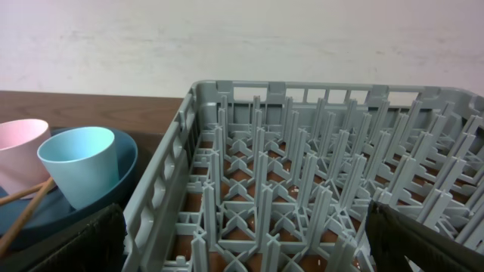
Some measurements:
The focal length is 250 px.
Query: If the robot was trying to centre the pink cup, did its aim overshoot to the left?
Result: no
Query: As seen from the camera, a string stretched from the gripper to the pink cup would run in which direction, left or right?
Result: left
